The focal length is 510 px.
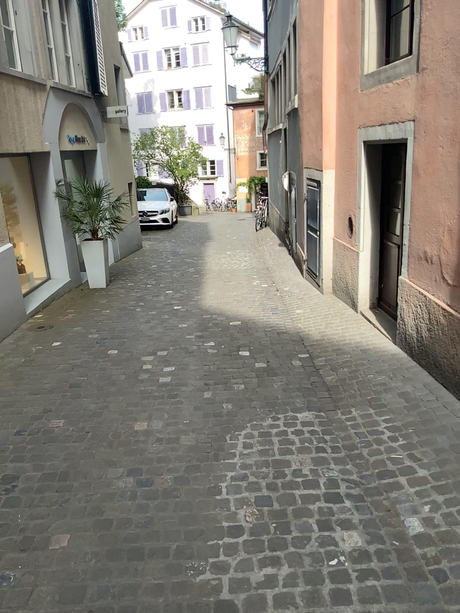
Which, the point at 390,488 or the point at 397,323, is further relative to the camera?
the point at 397,323

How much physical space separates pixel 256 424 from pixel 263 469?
51 centimetres

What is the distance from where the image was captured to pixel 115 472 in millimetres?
2713

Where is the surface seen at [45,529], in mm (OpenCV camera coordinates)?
(-829, 1037, 2299)

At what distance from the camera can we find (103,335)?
4996mm

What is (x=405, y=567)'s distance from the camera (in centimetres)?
201

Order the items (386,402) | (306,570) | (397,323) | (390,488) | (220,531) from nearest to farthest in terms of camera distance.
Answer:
(306,570)
(220,531)
(390,488)
(386,402)
(397,323)

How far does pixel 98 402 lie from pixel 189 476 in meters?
1.15

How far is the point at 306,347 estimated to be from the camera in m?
4.48

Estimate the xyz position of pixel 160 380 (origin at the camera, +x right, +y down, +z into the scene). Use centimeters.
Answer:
(-52, 62, 390)

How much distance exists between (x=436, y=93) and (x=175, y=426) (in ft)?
8.72

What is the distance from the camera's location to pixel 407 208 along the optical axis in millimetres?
3768

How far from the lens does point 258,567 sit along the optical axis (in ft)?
6.72

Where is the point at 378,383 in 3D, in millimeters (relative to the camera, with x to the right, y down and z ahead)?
(1057, 589, 3594)

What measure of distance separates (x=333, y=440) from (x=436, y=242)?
1.49 metres

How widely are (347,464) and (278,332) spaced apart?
2281 mm

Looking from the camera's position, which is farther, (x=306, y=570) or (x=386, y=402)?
(x=386, y=402)

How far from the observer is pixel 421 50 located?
3359 mm

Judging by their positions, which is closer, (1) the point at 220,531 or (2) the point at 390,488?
(1) the point at 220,531

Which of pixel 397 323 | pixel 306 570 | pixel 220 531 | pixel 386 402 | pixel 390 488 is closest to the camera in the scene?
pixel 306 570

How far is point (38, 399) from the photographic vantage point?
361 centimetres

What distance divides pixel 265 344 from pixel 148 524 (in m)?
2.47

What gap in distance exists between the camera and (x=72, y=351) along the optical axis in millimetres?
4551
